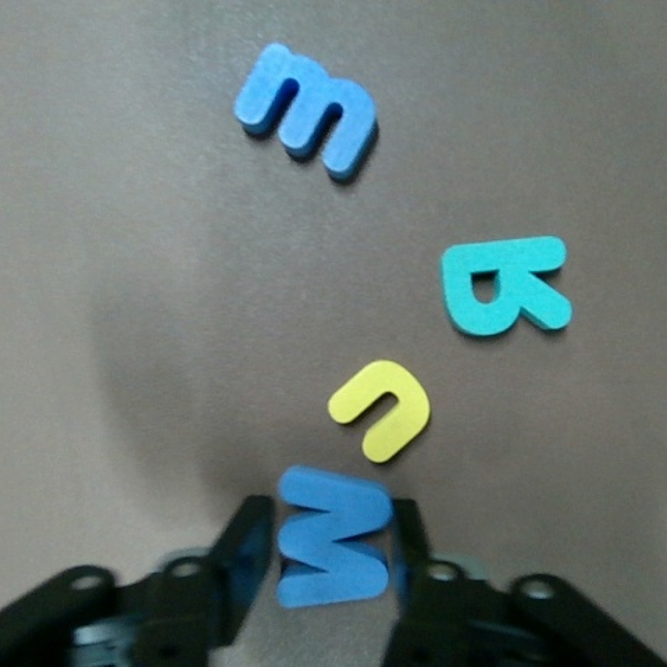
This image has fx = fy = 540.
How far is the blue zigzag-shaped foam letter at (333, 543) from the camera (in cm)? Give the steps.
True span: about 3.6 cm
Edges: (332, 602), (336, 474)
Apparent span = sqrt((336 - 332)^2 + (602 - 474)^2) = 128 px
Distance from the camera = focal length * true span / apparent span = 540 * 3.6 / 128 = 15.2 cm
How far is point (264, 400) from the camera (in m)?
0.157
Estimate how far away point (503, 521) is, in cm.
15.7
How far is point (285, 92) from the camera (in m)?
0.151
